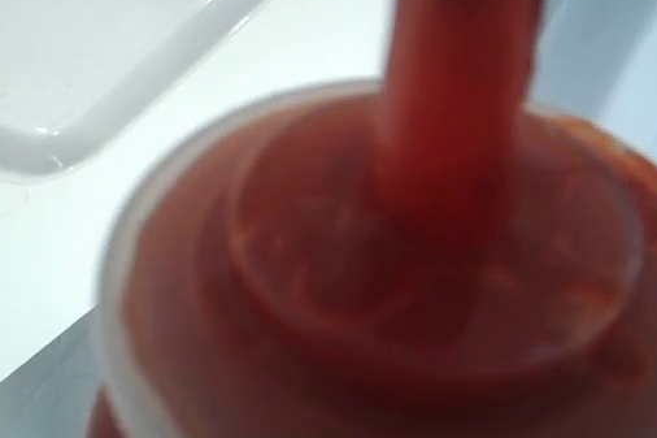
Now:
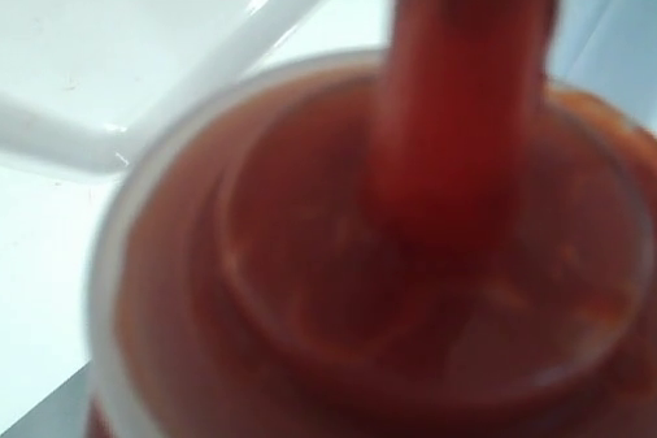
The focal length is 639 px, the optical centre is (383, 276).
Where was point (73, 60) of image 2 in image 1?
[4, 69]
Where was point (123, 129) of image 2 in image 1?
[58, 132]
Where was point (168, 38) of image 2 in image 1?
[99, 48]
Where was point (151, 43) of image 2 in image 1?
[82, 53]
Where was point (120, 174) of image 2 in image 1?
[56, 175]
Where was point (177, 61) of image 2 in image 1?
[110, 69]
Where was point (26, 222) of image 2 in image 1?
out of view
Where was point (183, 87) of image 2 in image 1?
[118, 93]
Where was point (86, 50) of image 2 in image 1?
[17, 59]
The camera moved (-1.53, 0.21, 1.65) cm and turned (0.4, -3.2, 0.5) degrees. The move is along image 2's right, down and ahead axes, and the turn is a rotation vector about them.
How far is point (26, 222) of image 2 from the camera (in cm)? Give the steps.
Match in image 1: out of view, so can't triangulate
Depth ≈ 25.5 cm
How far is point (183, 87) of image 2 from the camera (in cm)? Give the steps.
Match in image 1: (118, 93)
Lens distortion: small
Corrected for the turn = (118, 93) rotated by (-0.4, 3.2, -0.5) degrees = (158, 104)
Disparity in x = 158 − 183 = -25 px
Pixels from centre = 158 − 383 = -225 px
Depth = (focal length × move right − pixels from centre × move ahead) / disparity = (639 × (-1.53) − (-225) × 1.65) / (-25) = (-977.67 − (-371.25)) / (-25) = -606.42 / (-25) = 24.3 cm
